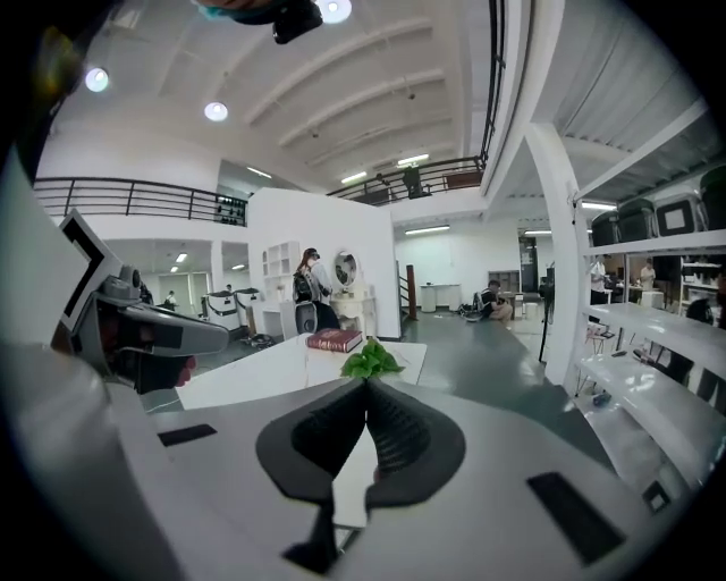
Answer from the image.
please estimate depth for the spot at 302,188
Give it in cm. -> 601.6cm
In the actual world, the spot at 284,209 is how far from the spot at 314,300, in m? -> 2.527m
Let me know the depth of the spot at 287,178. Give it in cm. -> 536.0cm
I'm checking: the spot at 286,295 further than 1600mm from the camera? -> Yes
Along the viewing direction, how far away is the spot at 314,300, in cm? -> 211.7cm
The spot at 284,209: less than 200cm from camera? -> No
